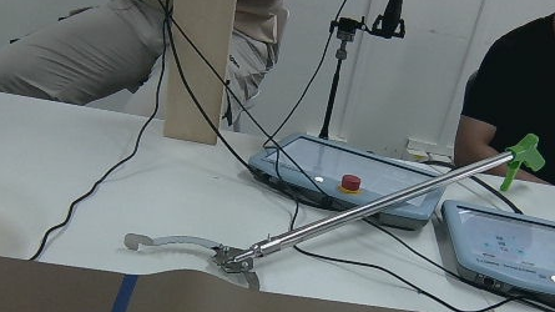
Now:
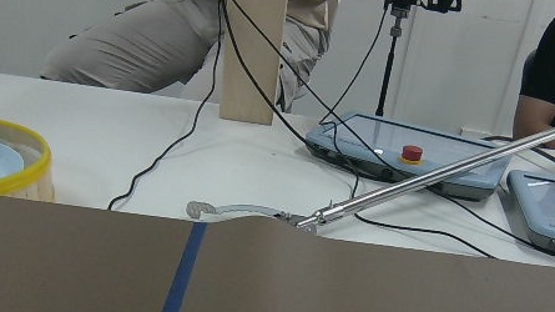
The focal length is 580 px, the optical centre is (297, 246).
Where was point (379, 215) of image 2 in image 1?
[317, 245]
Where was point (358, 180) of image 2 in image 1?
[298, 206]
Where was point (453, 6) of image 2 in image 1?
[397, 32]
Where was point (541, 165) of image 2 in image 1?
[476, 191]
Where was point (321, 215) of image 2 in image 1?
[258, 248]
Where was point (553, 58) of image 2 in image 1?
[493, 80]
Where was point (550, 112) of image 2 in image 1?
[489, 133]
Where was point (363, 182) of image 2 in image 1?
[303, 209]
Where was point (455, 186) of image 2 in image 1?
[392, 217]
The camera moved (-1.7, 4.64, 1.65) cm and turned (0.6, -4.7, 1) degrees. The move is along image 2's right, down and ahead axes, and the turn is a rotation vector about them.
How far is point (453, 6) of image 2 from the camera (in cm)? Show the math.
Match in image 1: (397, 32)
Lens distortion: small
Corrected for the turn = (397, 32) rotated by (-0.6, 4.7, -1) degrees = (443, 33)
Shift in y = 33 - 6 = 27 px
Pixels from centre = 33 - 246 = -213 px
Depth = (focal length * move down - pixels from centre * move ahead) / shift = (580 * 4.64 - (-213) * 1.65) / 27 = (2691.2 - (-351.45)) / 27 = 3042.65 / 27 = 112.7 cm
